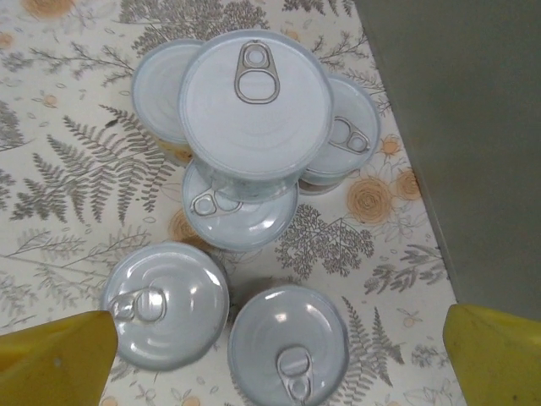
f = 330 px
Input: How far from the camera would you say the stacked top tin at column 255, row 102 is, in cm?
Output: I'd say 15.4 cm.
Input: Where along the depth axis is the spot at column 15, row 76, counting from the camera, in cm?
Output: Somewhere near 26.7 cm.
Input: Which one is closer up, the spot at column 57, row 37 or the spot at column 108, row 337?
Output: Should be the spot at column 108, row 337.
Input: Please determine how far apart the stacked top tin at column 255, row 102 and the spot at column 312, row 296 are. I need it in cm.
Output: Close to 12.0 cm.
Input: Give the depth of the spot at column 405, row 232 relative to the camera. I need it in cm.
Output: Estimated at 28.0 cm.
